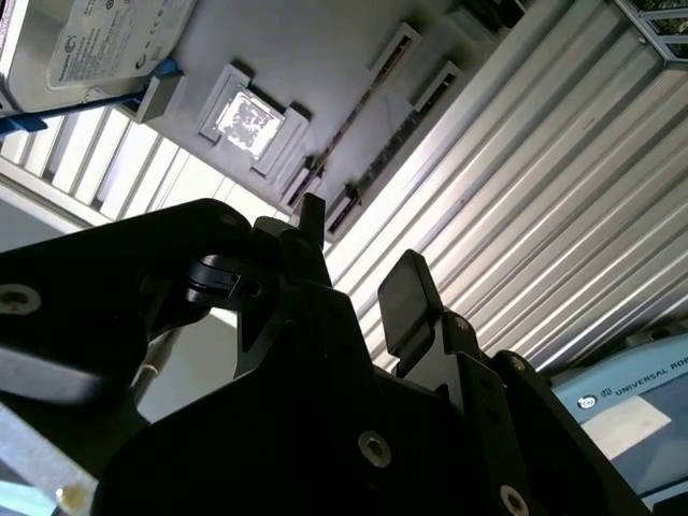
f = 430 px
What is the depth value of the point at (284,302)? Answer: 9.5 cm from the camera.
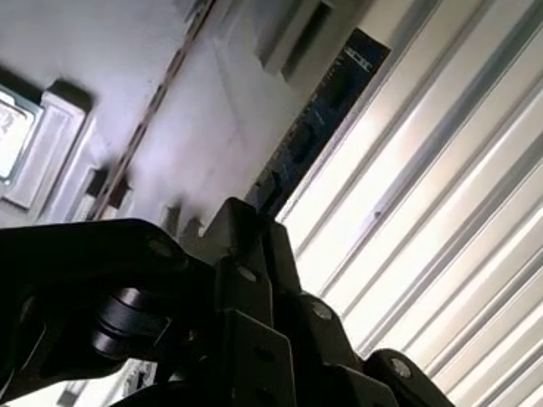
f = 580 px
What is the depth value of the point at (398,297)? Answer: 28.8 cm from the camera.
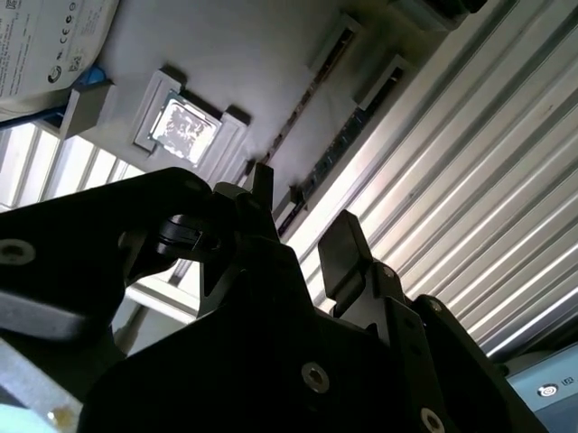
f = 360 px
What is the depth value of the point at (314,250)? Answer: 29.5 cm from the camera.
